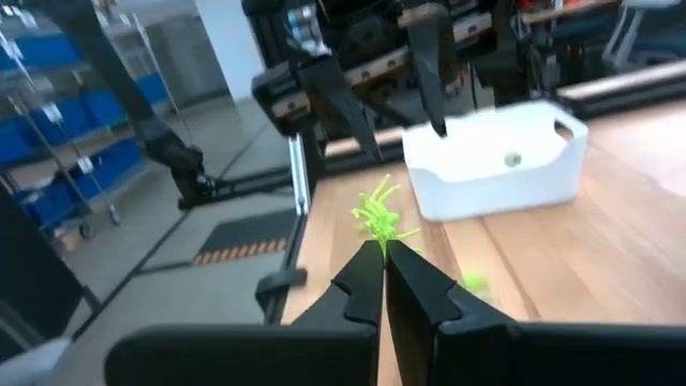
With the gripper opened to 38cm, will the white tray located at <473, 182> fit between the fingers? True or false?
True.
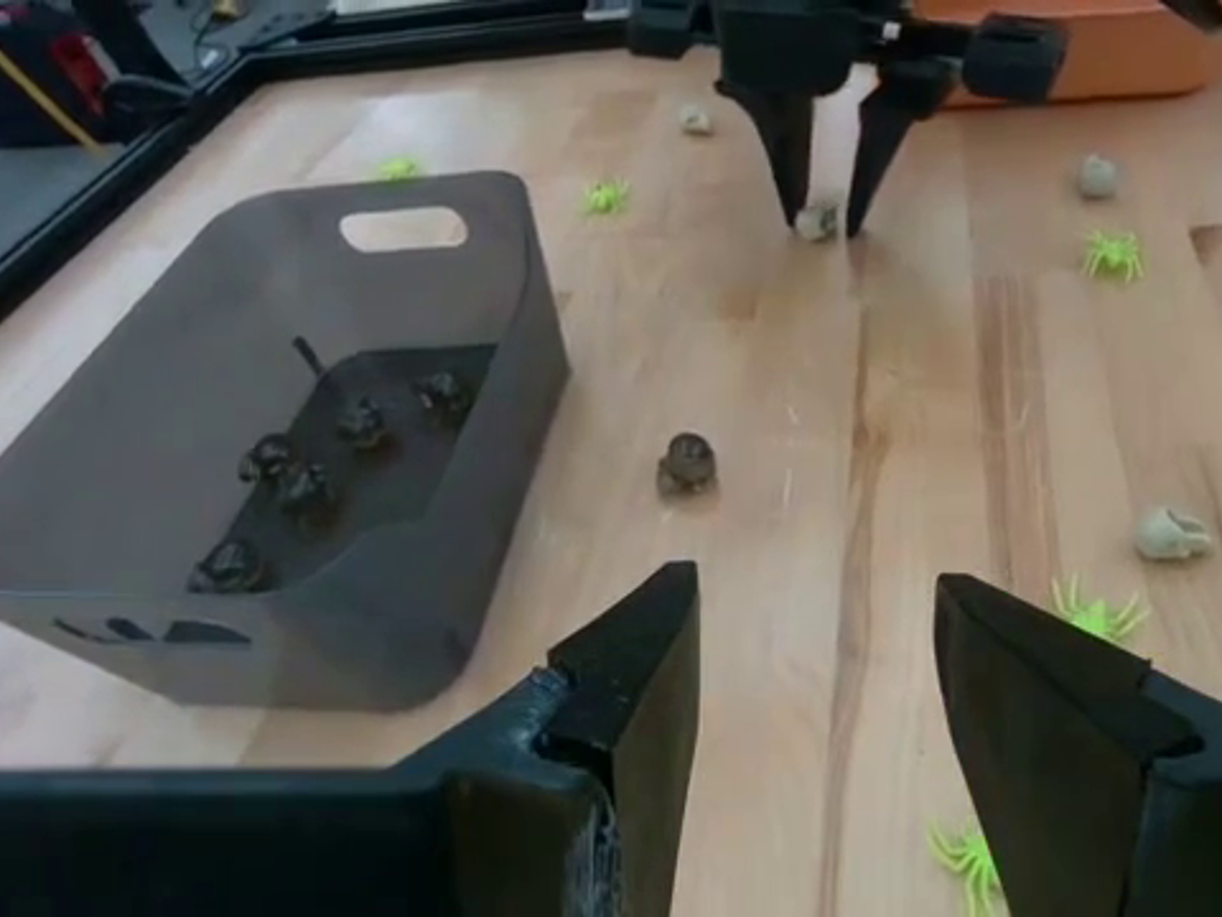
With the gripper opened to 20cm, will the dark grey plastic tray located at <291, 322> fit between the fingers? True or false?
True.
